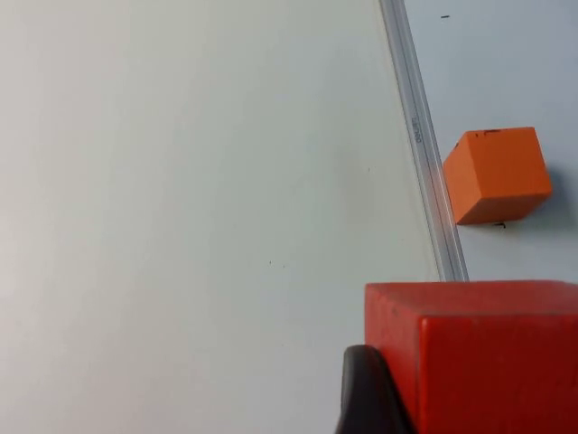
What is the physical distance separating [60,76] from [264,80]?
0.521 feet

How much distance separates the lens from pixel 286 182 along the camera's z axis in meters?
0.421

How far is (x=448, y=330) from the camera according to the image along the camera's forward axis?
9.2 cm

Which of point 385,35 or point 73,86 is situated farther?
point 385,35

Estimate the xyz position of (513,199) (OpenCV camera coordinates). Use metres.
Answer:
(0.147, -0.018, 0.370)

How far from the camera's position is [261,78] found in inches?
17.81

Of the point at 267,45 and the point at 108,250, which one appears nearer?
the point at 108,250

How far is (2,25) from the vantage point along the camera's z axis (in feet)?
1.477

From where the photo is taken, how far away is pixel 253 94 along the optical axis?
0.447 meters

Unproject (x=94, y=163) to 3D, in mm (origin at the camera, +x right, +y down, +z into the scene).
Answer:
(-147, -47, 414)

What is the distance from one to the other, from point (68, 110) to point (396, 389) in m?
0.401

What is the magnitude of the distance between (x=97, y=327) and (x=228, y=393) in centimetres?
9.8

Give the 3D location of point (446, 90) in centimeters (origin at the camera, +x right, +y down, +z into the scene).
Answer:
(12.6, -11.1, 45.5)

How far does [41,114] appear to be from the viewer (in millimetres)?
425

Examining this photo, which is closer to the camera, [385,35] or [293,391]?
[293,391]

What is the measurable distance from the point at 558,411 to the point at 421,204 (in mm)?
340

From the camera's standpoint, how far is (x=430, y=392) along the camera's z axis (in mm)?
91

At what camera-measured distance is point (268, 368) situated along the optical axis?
1.217 ft

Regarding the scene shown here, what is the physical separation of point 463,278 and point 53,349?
0.284 metres

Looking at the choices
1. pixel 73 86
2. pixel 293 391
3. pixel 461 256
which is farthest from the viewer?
pixel 73 86

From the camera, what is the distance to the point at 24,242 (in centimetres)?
38.8

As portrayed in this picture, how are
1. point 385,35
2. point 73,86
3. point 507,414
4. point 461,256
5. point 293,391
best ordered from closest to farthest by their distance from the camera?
point 507,414
point 293,391
point 461,256
point 73,86
point 385,35

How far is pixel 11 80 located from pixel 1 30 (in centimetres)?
5.0
